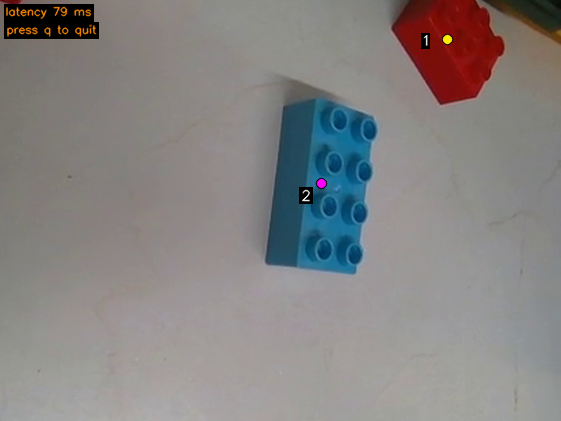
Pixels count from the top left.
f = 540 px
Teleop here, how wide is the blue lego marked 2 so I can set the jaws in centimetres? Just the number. 3.6
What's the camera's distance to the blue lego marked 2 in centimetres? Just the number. 20.2
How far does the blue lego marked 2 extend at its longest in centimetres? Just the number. 6.4
